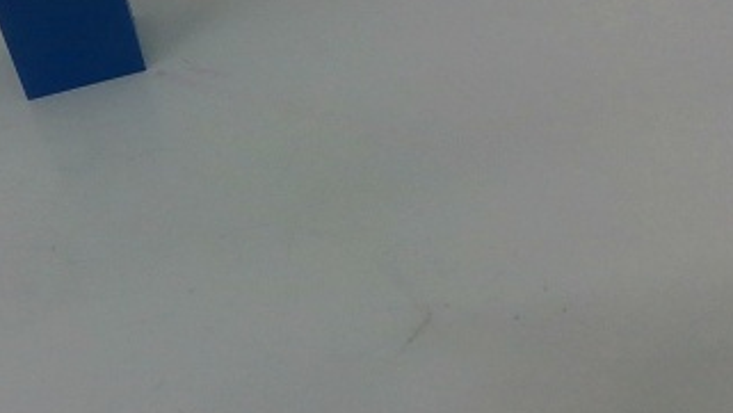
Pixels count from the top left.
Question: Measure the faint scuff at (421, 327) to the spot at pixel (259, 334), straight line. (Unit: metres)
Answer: 0.047

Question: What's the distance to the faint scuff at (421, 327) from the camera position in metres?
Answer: 0.299

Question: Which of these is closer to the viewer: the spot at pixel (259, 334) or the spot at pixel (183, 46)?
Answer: spot at pixel (259, 334)

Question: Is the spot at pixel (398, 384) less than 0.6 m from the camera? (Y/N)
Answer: Y

